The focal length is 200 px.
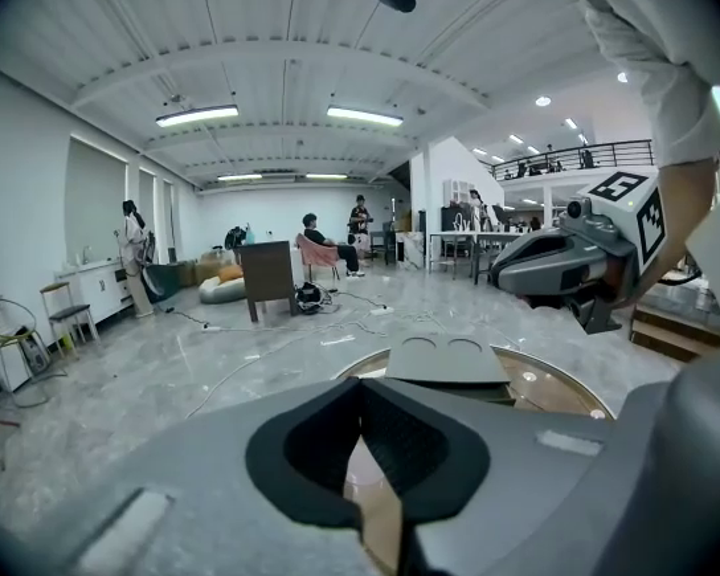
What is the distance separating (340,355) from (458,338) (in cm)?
95.2

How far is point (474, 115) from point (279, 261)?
353.2cm

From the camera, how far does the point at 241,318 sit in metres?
1.914

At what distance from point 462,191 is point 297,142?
14.245 ft

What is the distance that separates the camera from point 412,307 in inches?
82.30

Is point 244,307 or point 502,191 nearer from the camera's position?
point 244,307

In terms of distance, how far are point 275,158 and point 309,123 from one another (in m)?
1.852

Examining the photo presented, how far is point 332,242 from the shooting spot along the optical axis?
3.493 metres

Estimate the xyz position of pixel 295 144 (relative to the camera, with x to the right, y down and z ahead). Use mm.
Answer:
(-1425, -3214, 3770)

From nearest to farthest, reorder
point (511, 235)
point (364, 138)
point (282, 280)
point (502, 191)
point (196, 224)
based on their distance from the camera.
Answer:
point (282, 280) → point (511, 235) → point (364, 138) → point (196, 224) → point (502, 191)

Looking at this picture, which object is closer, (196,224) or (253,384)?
(253,384)

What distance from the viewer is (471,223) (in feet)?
11.180

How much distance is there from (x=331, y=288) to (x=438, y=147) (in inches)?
175.83

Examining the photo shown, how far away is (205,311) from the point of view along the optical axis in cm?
208.4

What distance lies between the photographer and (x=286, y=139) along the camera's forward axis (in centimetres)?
346.8

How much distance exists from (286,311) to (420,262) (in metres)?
3.115

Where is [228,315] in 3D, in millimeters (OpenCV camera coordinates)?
(-1476, 321, 1990)

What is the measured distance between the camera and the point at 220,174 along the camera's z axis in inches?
167.76

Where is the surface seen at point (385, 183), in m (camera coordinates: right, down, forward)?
(0.903, -3.593, 6.359)

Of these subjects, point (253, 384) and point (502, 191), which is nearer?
point (253, 384)

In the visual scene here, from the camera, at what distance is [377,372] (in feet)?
1.571

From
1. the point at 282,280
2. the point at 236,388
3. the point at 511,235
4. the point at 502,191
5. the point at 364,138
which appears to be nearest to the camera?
the point at 236,388

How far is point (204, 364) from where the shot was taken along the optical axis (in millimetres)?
1110
